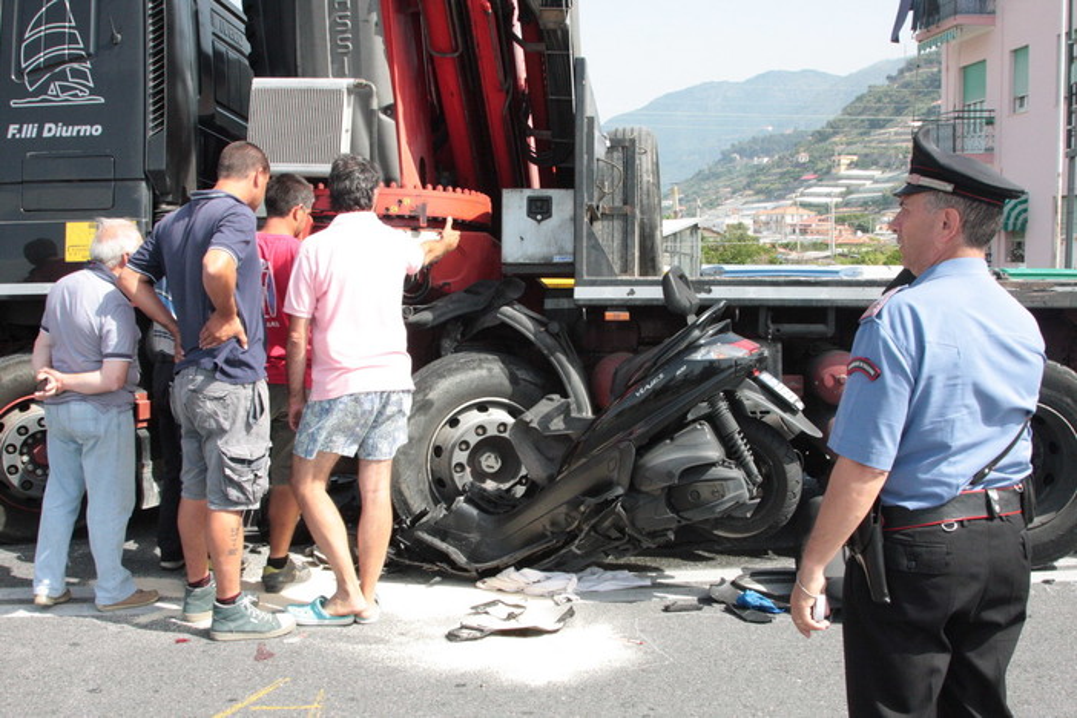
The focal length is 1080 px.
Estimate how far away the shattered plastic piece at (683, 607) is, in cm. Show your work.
Edge pixels: (662, 607), (704, 606)
Physical span ≈ 18.6 cm
Apparent span = √((704 − 662)² + (607 − 606)²) = 42 px
Distance from the camera = focal length × physical span / apparent span = 1080 × 18.6 / 42 = 478.3 cm
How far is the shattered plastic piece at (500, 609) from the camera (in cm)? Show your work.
Edge pixels: (470, 607), (521, 613)
Physical span ≈ 22.4 cm
Apparent span = √((521 − 470)² + (613 − 607)²) = 51 px
Distance from the camera = focal length × physical span / apparent span = 1080 × 22.4 / 51 = 474.4 cm
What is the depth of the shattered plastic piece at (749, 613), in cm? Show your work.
Edge pixels: (724, 609), (774, 618)
Physical span ≈ 22.1 cm
Apparent span = √((774 − 724)² + (618 − 609)²) = 51 px
Distance from the camera = focal length × physical span / apparent span = 1080 × 22.1 / 51 = 468.0 cm
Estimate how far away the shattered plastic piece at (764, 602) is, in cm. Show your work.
Edge pixels: (736, 599), (786, 608)
Physical span ≈ 22.0 cm
Apparent span = √((786 − 736)² + (608 − 599)²) = 51 px
Distance from the camera = focal length × physical span / apparent span = 1080 × 22.0 / 51 = 465.9 cm
